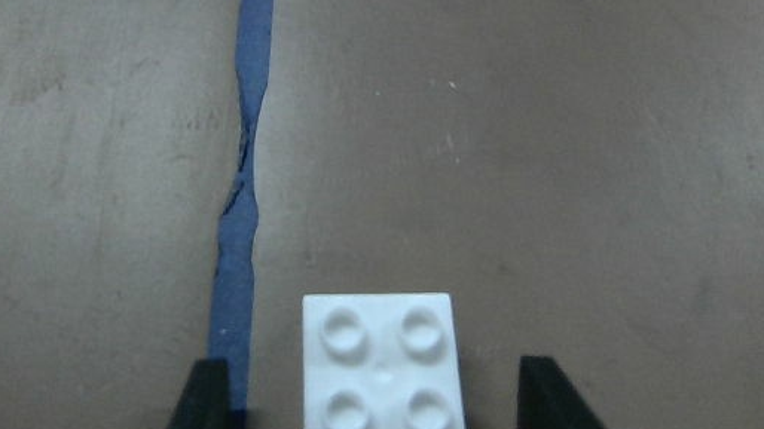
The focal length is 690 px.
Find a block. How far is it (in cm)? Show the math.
Pixel: (382, 376)
Opposite edges: (304, 378), (459, 374)
Size in the image = sqrt((459 - 304)^2 + (378 - 374)^2) = 155 px
Actual size ≈ 3.1 cm
Distance from the camera = focal length * actual size / size in the image = 690 * 3.1 / 155 = 13.8 cm
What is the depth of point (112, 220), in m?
0.176
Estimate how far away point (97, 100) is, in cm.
19.2
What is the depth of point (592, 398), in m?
0.158
